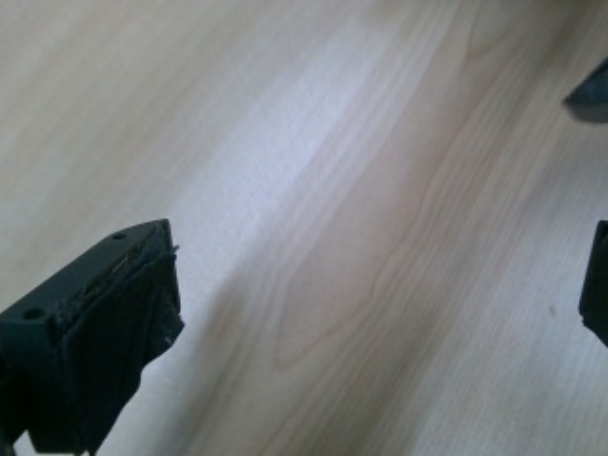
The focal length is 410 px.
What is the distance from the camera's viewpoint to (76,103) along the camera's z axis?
0.152 m

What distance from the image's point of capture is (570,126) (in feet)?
0.467

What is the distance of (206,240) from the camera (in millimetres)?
135

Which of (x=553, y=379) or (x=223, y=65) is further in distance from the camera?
(x=223, y=65)

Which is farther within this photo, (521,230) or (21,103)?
(21,103)

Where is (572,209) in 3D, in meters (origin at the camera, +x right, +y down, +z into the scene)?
(0.092, -0.006, 0.133)

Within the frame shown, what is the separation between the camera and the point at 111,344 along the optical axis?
0.070m

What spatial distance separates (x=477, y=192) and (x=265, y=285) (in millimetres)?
78

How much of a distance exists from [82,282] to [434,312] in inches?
3.83

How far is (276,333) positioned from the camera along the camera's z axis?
0.126m

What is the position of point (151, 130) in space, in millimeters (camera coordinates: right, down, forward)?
(-53, -34, 148)

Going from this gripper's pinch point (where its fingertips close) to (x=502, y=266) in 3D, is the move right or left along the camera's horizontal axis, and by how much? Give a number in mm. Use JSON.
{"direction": "right", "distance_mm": 46}

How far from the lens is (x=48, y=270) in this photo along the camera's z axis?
13.5cm

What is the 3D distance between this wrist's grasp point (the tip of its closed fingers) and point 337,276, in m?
0.025

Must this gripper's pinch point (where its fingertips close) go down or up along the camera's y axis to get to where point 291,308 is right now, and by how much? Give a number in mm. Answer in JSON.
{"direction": "down", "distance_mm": 23}

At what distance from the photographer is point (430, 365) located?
12.2 cm

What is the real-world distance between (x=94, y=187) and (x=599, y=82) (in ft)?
0.507

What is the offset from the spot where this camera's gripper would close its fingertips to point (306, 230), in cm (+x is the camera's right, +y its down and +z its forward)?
(-1.8, -0.1, 2.5)

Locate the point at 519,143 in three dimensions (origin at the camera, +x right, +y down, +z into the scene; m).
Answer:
(0.077, -0.030, 0.141)

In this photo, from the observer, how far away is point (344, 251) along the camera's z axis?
0.133 meters

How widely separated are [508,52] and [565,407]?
0.415ft

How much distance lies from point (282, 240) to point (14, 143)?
3.87 inches

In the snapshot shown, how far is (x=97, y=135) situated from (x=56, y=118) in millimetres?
17

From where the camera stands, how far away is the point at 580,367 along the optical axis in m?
0.119

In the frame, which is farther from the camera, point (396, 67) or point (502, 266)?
point (396, 67)

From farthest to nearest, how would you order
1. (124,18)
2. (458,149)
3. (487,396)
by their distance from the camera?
(124,18), (458,149), (487,396)

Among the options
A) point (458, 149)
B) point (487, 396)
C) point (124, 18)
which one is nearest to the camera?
point (487, 396)
